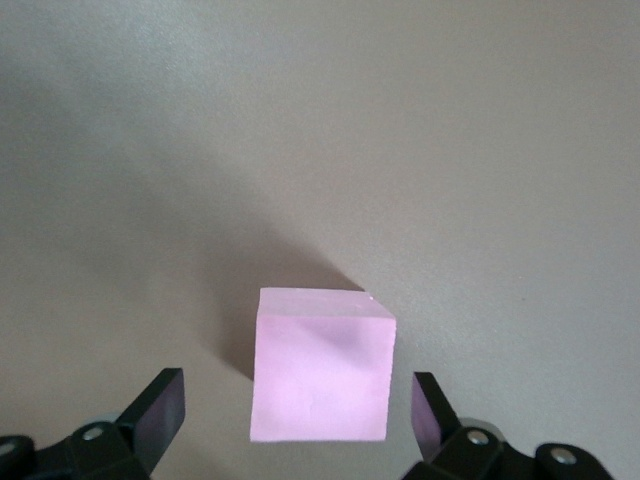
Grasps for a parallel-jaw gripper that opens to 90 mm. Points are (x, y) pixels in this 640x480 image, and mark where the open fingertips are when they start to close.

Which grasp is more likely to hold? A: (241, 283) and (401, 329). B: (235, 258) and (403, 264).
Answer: A

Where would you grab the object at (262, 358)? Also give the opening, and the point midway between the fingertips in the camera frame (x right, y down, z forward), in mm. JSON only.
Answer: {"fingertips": [[235, 353], [395, 357]], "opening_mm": 82, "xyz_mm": [-3, 56, 197]}

